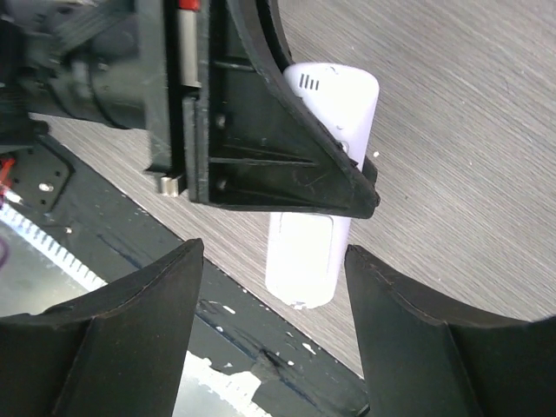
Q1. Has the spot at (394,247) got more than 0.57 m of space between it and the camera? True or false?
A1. False

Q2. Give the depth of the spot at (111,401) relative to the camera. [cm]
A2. Close to 7.5 cm.

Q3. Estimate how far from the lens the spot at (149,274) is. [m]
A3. Around 0.103 m.

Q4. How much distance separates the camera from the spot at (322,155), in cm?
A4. The camera is 15.0 cm from the spot at (322,155).

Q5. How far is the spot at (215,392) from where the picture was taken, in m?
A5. It's 0.390 m away.

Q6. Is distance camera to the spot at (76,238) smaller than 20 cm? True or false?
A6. False

